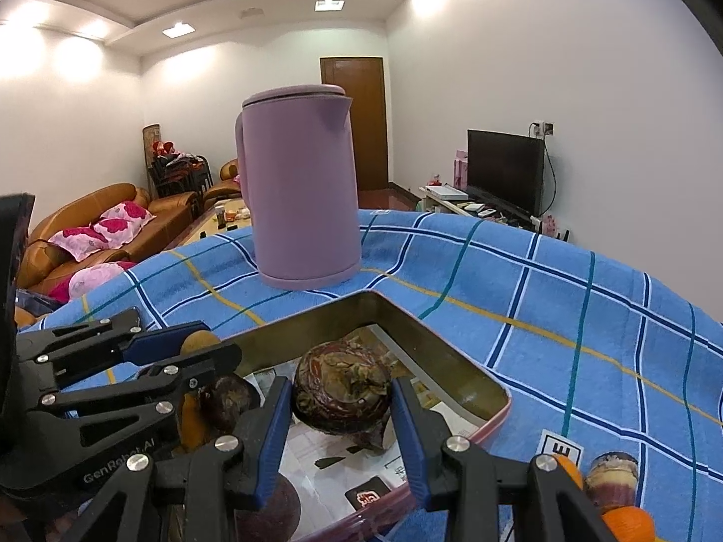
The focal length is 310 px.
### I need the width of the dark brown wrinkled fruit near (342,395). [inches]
In reality, the dark brown wrinkled fruit near (342,395) is 1.4 inches wide.

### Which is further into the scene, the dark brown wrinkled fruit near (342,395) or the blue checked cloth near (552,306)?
Comparing the dark brown wrinkled fruit near (342,395) with the blue checked cloth near (552,306), the object at greater depth is the blue checked cloth.

